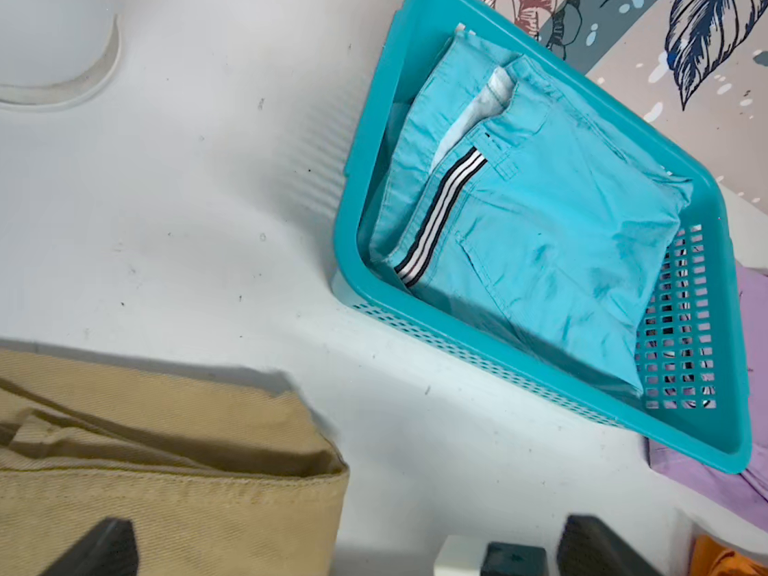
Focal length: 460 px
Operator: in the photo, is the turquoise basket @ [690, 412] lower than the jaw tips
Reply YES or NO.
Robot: NO.
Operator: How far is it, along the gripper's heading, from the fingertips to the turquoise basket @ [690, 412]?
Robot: Roughly 8.6 in ahead of the tips.
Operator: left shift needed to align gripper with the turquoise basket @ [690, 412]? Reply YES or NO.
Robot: NO
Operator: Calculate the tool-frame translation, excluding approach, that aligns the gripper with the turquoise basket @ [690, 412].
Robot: It's 10.5 in right and 6.6 in down.
